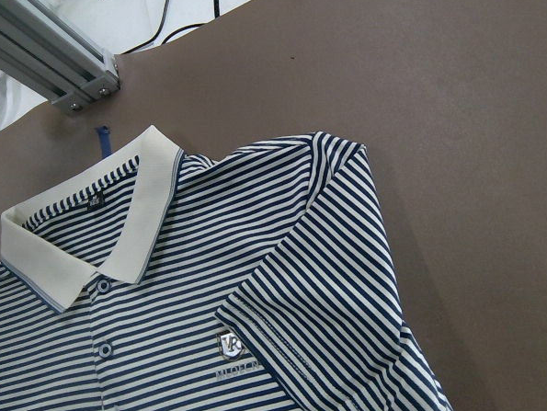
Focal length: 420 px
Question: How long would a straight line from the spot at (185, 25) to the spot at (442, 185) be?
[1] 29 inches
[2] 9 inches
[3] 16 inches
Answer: 3

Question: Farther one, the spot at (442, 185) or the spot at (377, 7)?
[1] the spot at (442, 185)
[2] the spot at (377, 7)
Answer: 2

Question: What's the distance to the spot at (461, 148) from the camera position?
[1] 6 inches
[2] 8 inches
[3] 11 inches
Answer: 3

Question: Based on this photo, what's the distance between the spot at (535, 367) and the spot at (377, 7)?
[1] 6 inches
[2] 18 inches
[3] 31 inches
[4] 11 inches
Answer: 4

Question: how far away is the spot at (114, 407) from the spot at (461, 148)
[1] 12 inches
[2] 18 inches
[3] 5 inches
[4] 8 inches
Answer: 1

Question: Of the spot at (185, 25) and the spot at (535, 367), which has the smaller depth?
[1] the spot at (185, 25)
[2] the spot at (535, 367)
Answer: 2

